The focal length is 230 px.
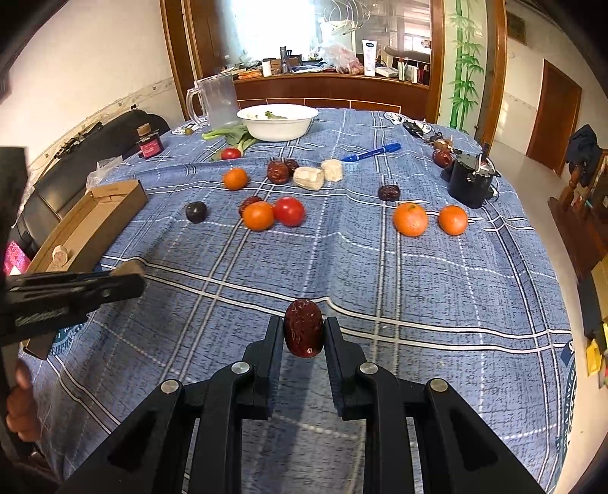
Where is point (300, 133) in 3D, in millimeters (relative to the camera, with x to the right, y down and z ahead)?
(-1, -233, 378)

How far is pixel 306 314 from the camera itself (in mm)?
117

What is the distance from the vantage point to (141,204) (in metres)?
0.296

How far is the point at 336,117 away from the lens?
0.464 meters

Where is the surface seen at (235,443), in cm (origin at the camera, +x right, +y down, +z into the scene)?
(-1.8, 5.0, 4.8)

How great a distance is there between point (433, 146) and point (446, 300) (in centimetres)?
35.4

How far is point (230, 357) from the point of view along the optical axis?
152 mm

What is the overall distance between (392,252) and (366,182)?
0.395ft

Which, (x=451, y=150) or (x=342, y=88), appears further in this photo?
(x=342, y=88)

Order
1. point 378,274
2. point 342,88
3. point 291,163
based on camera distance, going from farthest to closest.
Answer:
1. point 342,88
2. point 291,163
3. point 378,274

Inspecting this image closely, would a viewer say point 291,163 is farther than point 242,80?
No

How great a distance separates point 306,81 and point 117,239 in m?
0.917

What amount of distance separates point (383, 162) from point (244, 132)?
0.267 m

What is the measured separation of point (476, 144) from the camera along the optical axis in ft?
1.265

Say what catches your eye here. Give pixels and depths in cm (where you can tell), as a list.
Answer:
- white bowl (277, 121): 33.2 cm
- red date (304, 333): 11.2 cm
- dark plum (196, 211): 24.5 cm
- small jar (149, 144): 43.5 cm
- clear jug (216, 100)
- tomato (290, 211): 21.9 cm

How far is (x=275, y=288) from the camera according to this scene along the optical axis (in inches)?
7.47

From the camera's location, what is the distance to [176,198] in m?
0.293

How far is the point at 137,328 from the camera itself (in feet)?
0.555
